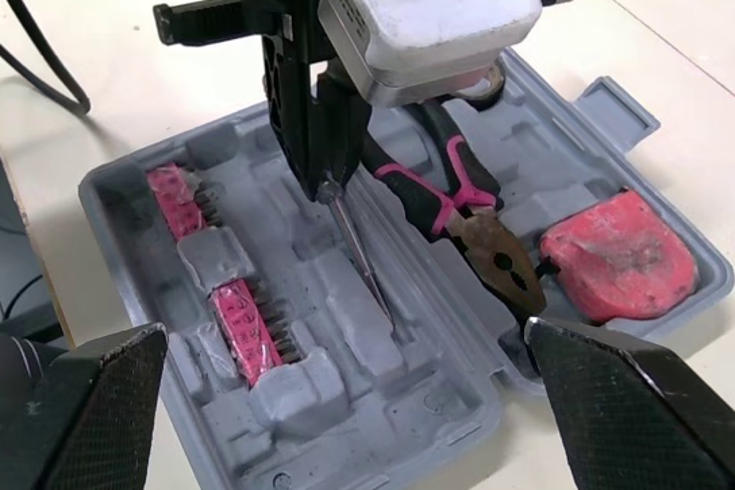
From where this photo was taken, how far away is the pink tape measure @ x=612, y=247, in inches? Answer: 9.2 inches or so.
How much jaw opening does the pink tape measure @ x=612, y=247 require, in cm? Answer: About 5.9 centimetres across.
